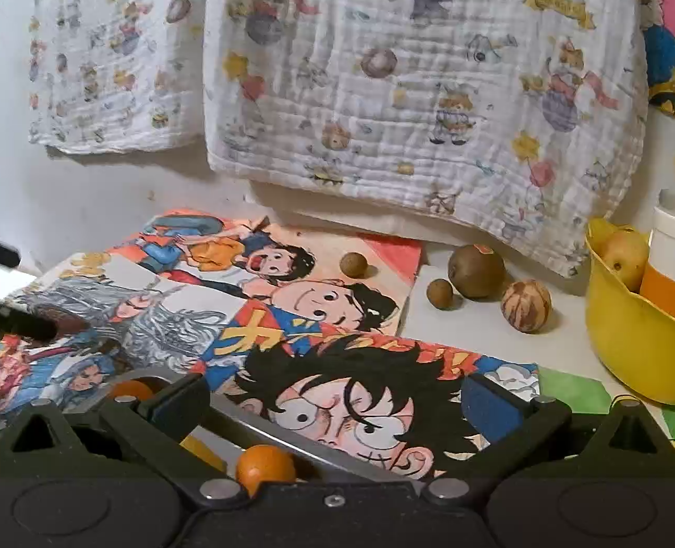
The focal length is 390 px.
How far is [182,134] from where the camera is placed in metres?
0.453

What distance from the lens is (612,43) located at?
0.240 metres

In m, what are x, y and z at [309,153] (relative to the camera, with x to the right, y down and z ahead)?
(-0.030, -0.130, 0.406)

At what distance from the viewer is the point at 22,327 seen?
7.19 inches

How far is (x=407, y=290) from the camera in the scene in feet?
1.310

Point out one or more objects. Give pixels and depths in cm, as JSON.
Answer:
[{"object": "large brown fruit", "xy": [477, 271], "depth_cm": 37.4}, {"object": "yellowish fruit", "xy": [626, 252], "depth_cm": 28.0}, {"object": "yellow basket", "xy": [644, 356], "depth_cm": 22.7}, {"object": "printed cloth", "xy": [383, 80], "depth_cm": 35.5}, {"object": "striped round fruit", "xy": [527, 305], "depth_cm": 32.7}, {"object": "orange", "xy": [266, 469], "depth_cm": 18.1}]

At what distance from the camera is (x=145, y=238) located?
0.470m

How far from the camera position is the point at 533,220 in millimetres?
354

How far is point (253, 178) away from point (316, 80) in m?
0.126

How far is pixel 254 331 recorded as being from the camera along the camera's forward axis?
0.329 m

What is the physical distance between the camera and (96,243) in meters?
0.668

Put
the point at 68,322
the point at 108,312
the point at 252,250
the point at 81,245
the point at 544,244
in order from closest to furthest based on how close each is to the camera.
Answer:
1. the point at 68,322
2. the point at 108,312
3. the point at 544,244
4. the point at 252,250
5. the point at 81,245

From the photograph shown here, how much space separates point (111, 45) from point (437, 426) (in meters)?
0.647

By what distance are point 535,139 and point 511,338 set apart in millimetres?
189

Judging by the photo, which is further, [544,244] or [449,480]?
[544,244]

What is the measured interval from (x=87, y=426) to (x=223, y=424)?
174mm

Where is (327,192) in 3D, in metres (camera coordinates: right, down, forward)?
(-0.010, -0.089, 0.418)

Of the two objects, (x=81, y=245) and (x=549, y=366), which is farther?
(x=81, y=245)
